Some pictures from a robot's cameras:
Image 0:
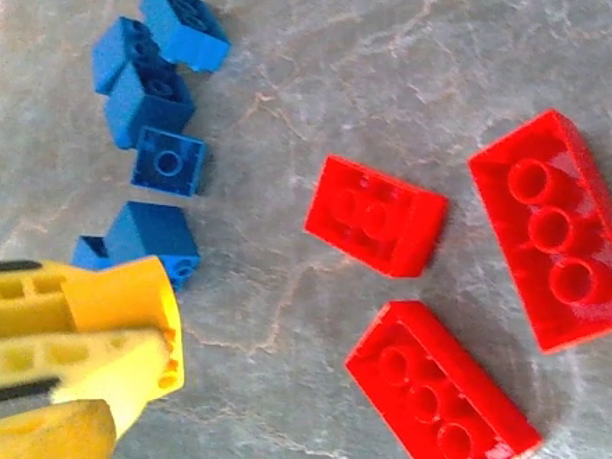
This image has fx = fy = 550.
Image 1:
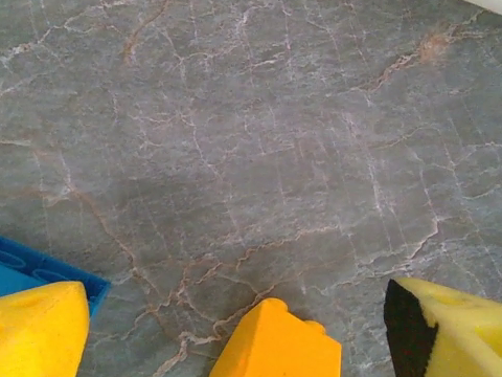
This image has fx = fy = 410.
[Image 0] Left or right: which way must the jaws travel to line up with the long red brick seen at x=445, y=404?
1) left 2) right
2)
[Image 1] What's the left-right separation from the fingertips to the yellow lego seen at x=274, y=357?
13 mm right
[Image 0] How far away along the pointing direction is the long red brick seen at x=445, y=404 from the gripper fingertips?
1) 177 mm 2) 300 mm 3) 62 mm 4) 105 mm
3)
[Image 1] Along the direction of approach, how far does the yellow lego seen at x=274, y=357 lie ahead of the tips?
14 mm
